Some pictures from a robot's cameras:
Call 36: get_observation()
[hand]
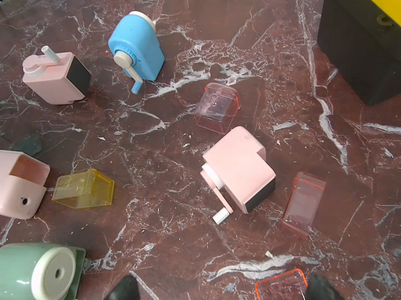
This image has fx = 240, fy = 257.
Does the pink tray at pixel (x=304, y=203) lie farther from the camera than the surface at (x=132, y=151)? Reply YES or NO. NO
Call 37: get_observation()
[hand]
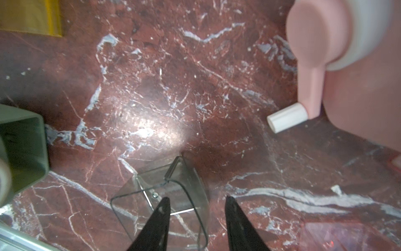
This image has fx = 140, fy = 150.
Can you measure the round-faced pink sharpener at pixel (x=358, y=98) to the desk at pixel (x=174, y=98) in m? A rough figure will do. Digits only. 0.10
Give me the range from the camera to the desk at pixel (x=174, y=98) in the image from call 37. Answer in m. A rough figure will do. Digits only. 0.10
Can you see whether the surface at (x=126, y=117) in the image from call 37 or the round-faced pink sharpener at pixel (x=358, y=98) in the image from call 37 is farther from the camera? surface at (x=126, y=117) in the image from call 37
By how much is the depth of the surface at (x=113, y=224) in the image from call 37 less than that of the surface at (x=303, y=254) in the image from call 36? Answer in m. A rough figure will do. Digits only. 0.13
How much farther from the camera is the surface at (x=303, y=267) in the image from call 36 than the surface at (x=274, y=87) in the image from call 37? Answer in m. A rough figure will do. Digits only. 0.17
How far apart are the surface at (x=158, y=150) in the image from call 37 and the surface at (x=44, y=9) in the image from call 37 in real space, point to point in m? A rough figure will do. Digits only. 0.11
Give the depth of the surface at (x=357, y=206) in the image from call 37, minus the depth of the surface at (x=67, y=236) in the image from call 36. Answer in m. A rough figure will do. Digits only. -0.24
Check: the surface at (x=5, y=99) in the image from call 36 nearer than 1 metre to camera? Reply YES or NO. YES
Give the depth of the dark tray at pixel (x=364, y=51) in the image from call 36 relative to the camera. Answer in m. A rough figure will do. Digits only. 0.28
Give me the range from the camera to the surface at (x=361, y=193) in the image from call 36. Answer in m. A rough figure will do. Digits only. 0.28
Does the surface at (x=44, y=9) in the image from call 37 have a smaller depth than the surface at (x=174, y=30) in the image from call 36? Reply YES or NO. YES
